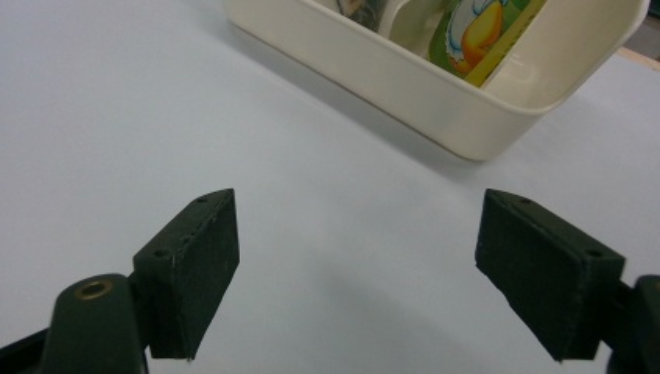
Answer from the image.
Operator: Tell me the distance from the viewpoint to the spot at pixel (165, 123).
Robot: 7.3 inches
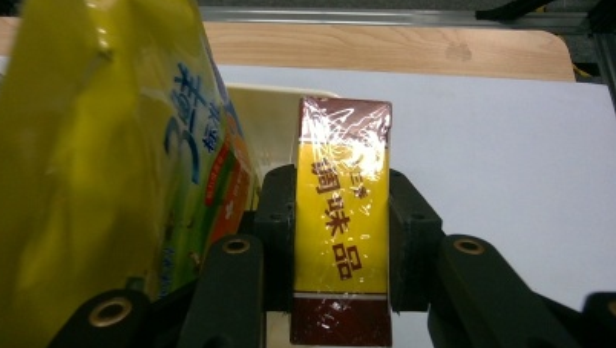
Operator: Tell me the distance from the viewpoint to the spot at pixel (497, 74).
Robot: 12.3 inches
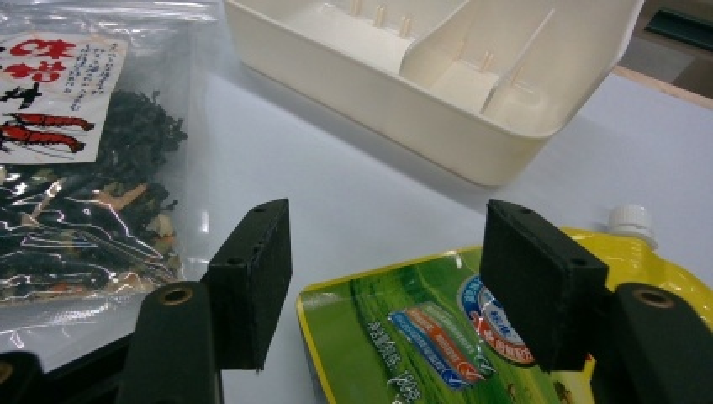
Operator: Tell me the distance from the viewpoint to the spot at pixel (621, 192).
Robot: 9.2 inches
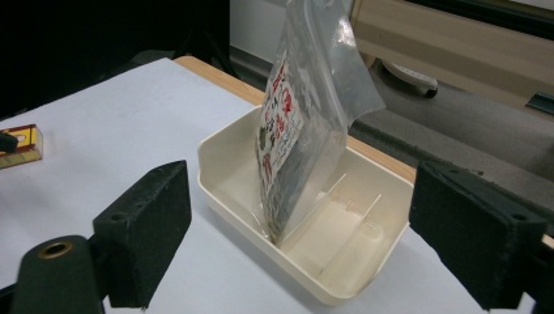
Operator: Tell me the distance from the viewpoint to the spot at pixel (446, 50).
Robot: 46.0 inches
